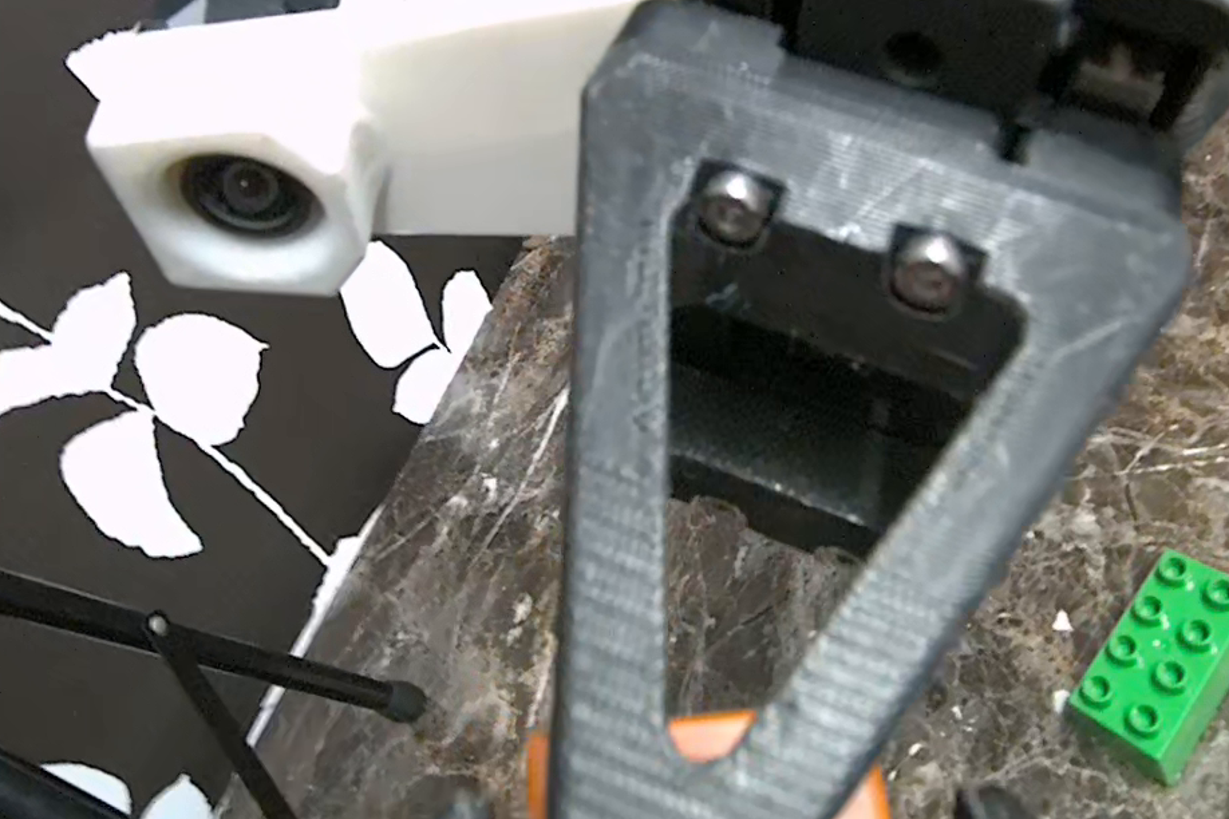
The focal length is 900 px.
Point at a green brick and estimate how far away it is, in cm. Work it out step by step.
Location: (1156, 684)
Endpoints: (1121, 745), (1216, 572)
Span in the image = √((1216 − 1121)² + (745 − 572)²) = 197 px
Physical span ≈ 6.3 cm
Depth = focal length × physical span ÷ span in the image = 900 × 6.3 ÷ 197 = 28.8 cm
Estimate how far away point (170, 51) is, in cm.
12.2
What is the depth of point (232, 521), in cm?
56.1
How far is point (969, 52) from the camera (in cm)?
9.3
